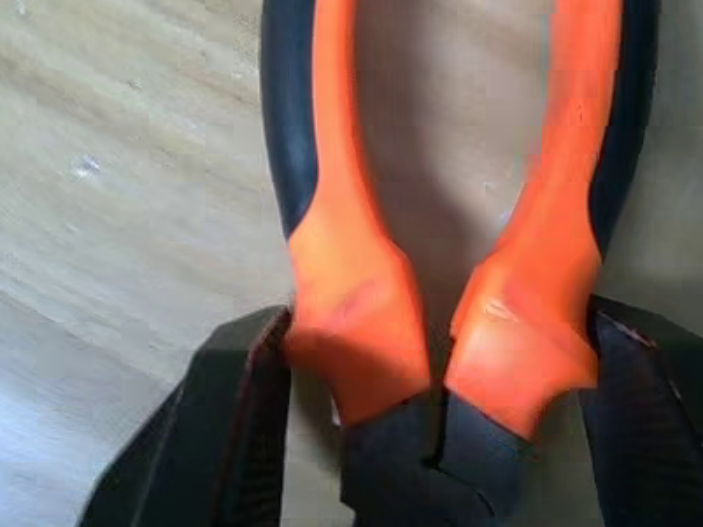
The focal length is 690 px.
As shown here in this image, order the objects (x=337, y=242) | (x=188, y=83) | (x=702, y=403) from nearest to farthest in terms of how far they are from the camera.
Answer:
1. (x=702, y=403)
2. (x=337, y=242)
3. (x=188, y=83)

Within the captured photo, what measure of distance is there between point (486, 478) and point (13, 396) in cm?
7.1

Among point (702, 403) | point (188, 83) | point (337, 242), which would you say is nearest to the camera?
point (702, 403)

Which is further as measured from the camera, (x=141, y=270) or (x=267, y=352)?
(x=141, y=270)

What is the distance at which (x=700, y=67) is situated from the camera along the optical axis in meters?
0.11

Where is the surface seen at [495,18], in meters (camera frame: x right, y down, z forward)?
(0.023, -0.039, 0.108)

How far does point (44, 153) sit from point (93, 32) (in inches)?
0.83

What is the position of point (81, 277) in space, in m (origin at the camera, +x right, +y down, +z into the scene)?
(-0.041, 0.002, 0.106)

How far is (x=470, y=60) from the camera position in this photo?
0.353ft

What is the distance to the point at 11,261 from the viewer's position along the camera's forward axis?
0.345 ft

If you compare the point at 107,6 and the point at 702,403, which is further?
the point at 107,6

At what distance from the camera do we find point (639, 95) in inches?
3.57

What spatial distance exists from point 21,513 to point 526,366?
77 millimetres

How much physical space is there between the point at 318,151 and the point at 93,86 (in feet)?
0.14

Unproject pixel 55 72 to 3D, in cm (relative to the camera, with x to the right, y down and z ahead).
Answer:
(-4.7, -3.0, 10.9)

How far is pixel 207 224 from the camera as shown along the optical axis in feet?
0.35

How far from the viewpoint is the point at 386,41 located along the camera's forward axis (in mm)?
107

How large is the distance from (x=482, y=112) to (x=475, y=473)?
0.179ft

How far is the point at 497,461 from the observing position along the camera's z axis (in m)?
0.09

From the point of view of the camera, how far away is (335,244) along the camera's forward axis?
89 mm

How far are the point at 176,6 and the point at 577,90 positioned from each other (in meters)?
0.06

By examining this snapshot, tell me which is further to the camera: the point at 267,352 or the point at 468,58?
the point at 468,58

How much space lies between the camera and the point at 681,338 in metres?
0.08
